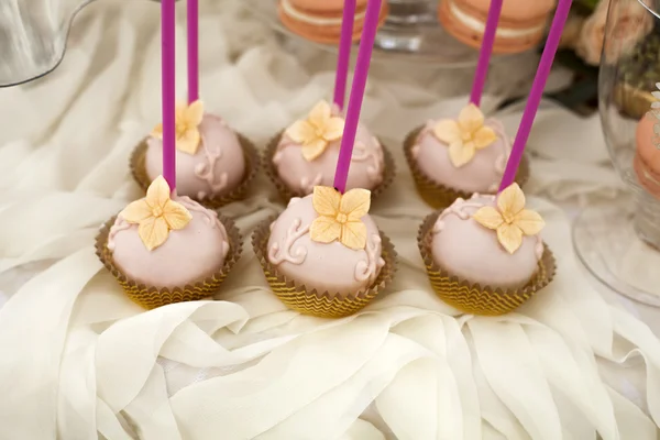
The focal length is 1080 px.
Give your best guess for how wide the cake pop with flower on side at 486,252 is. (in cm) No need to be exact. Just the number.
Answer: 5
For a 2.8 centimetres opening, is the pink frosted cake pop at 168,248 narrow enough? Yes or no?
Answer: No.
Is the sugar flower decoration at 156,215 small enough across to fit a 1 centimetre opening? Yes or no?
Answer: No.
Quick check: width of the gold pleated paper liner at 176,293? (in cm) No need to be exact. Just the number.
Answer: 4
